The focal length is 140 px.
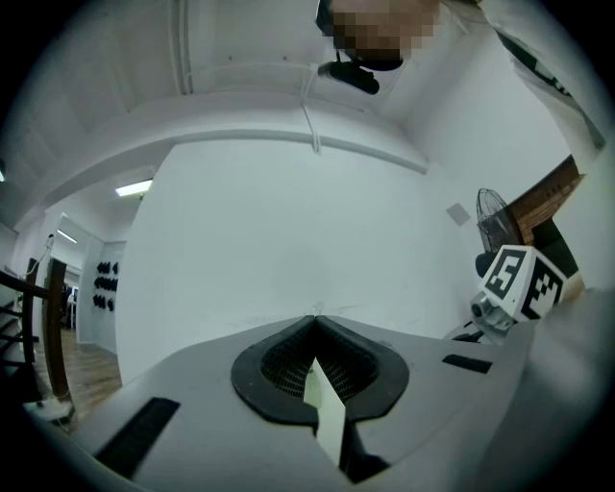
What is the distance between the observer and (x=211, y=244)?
522 mm

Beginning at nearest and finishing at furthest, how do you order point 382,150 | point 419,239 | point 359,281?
point 359,281 < point 419,239 < point 382,150

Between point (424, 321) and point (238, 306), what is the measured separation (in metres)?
0.924

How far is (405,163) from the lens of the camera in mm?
1139

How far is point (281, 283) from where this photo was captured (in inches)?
21.02

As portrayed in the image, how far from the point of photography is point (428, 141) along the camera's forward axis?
1.294 m

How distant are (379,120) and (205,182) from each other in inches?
83.50

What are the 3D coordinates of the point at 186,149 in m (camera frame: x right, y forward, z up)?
(-0.803, 0.676, 0.620)

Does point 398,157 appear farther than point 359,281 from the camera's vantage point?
Yes

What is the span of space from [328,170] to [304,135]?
33.5 cm

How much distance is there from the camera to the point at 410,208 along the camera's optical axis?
0.924 metres

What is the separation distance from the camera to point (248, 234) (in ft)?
1.885

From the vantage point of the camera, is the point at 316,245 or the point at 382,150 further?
the point at 382,150

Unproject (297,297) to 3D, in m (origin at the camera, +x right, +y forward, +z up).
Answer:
(-0.048, 0.529, -0.202)

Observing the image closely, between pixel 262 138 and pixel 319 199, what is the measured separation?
0.616m

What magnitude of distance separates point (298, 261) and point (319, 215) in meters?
0.256

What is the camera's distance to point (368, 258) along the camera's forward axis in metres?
0.676

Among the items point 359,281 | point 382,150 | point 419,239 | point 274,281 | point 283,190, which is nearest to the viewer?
point 274,281

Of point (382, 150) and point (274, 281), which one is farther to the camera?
point (382, 150)

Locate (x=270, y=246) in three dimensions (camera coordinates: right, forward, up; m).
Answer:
(-0.161, 0.580, -0.009)

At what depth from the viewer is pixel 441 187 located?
1192 mm

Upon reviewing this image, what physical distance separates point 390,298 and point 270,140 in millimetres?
1185

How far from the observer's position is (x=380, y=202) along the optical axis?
0.850 m
